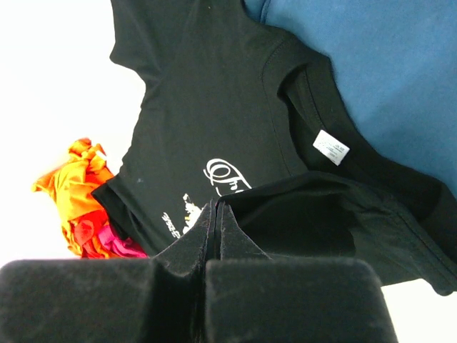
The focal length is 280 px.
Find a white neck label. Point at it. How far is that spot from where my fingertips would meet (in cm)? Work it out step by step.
Where the fingertips would meet: pixel (218, 210), depth ≈ 14.9 cm
White neck label: pixel (330, 148), depth ≈ 21.8 cm
Ahead = object depth − fingertip depth = 21.8 − 14.9 = 6.9 cm
Right of the fingertips ≈ 8.4 cm
Down from the fingertips ≈ -3.9 cm
Distance = √(ahead² + right² + down²) = √(6.9² + 8.4² + (-3.9)²) = 11.5 cm
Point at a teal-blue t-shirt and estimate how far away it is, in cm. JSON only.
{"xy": [371, 64], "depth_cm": 18.6}
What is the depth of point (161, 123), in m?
0.437
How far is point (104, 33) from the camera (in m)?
0.456
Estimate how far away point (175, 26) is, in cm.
33.0
